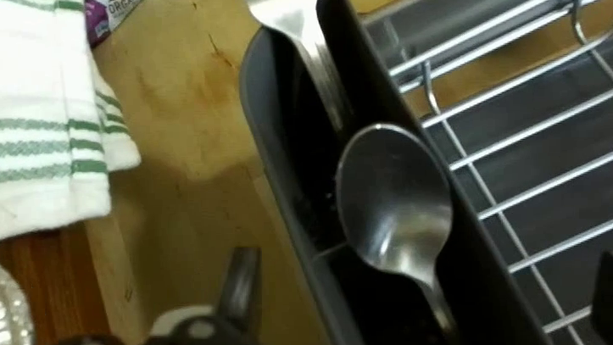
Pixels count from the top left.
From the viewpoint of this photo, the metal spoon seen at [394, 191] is nineteen centimetres away.
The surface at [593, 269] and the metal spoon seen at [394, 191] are fourteen centimetres apart.
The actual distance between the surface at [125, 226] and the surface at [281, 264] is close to twelve centimetres.
